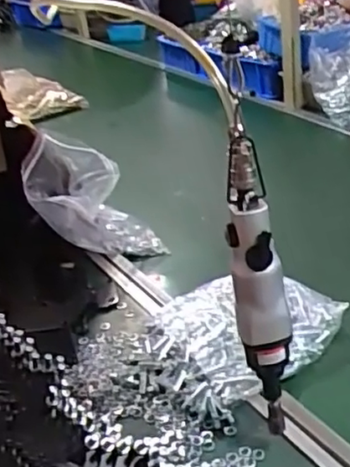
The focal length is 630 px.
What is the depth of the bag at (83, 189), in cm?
90.8
